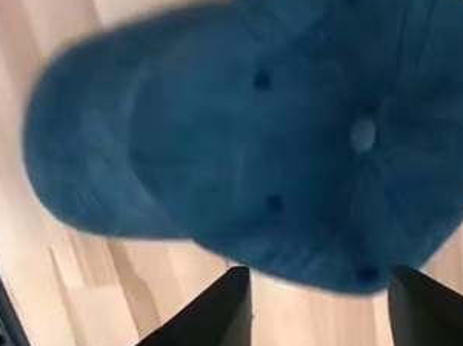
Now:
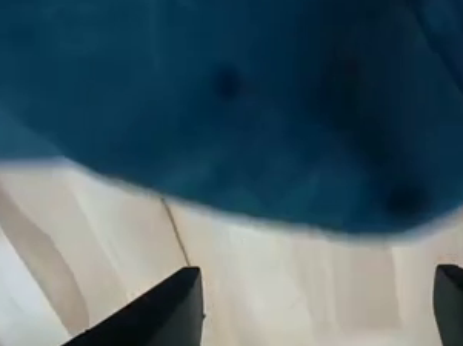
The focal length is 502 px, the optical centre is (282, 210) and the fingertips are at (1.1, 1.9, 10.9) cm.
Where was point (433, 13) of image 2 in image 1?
[385, 177]
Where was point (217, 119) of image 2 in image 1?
[269, 221]
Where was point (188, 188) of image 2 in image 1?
[248, 258]
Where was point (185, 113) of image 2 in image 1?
[256, 218]
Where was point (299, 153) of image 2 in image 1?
[312, 243]
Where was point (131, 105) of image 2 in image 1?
[226, 213]
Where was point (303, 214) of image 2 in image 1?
[314, 280]
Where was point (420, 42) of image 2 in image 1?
[379, 190]
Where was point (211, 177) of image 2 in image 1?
[262, 253]
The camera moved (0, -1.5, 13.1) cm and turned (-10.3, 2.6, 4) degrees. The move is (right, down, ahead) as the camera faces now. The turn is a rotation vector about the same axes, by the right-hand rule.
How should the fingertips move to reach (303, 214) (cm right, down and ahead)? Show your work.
Match in image 1: (314, 280)
Lens distortion: small
Corrected for the turn = (314, 280) rotated by (10.3, -2.6, -4) degrees = (293, 188)
Parallax in y = 188 - 214 = -26 px
Pixels from centre = 188 - 210 = -22 px
Depth = (focal length * move down - pixels from centre * move ahead) / parallax = (502 * (-1.5) - (-22) * 13.1) / (-26) = (-753 - (-288.2)) / (-26) = -464.8 / (-26) = 17.9 cm
Right of the camera = (x - centre x) * depth / focal length = (303 - 282) * 17.9 / 502 = 0.7 cm
Down from the camera = (y - centre y) * depth / focal length = (214 - 210) * 17.9 / 502 = 0.1 cm
From the fingertips = (right, down, depth) - fingertips = (0.7, 0.1, 17.9) - (1.1, 1.9, 10.9) = (-0.4, -1.8, 7.0) cm
Between the fingers? no
